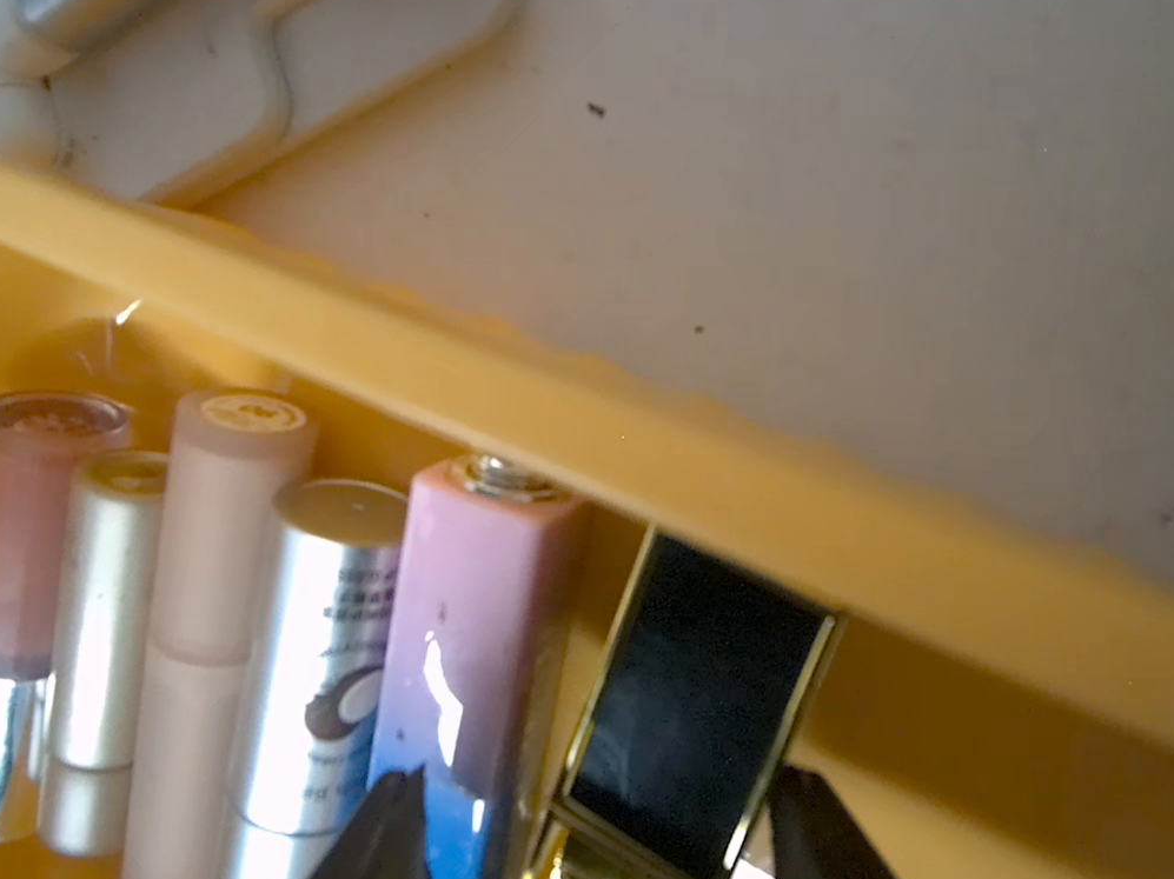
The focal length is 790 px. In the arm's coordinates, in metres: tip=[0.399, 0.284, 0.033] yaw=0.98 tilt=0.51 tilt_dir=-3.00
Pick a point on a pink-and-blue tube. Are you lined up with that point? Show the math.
Pink-and-blue tube: at (485, 631)
Going straight down, the gripper lands at: (595, 803)
Error right in the image ≈ -0.015 m
Error up in the image ≈ 0.017 m
Image right, in the arm's axes = (cos(yaw), sin(yaw)) = (cos(0.98), sin(0.98)) = (0.557, 0.830)
Image up, in the arm's axes = (-sin(yaw), cos(yaw)) = (-0.830, 0.557)
Move = error right × image right + error up × image up = -0.015 × (0.557, 0.830) + 0.017 × (-0.830, 0.557) = (-0.022, -0.003) m
Goal = tip + move = (0.399, 0.284) + (-0.022, -0.003) = (0.377, 0.281) m
Distance to move = √((-0.022)² + (-0.003)²) = 0.022 m
Lined up (within 0.02 m)? 0.022 ≥ 0.02, so no
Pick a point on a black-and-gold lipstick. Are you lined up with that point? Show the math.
Black-and-gold lipstick: at (680, 737)
Going straight down, the gripper lands at: (595, 803)
Error right in the image ≈ 0.011 m
Error up in the image ≈ 0.009 m
Image right, in the arm's axes = (cos(yaw), sin(yaw)) = (cos(0.98), sin(0.98)) = (0.557, 0.830)
Image up, in the arm's axes = (-sin(yaw), cos(yaw)) = (-0.830, 0.557)
Move = error right × image right + error up × image up = 0.011 × (0.557, 0.830) + 0.009 × (-0.830, 0.557) = (-0.001, 0.014) m
Goal = tip + move = (0.399, 0.284) + (-0.001, 0.014) = (0.398, 0.298) m
Distance to move = √((-0.001)² + 0.014²) = 0.014 m
Lined up (within 0.02 m)? 0.014 < 0.02, so yes
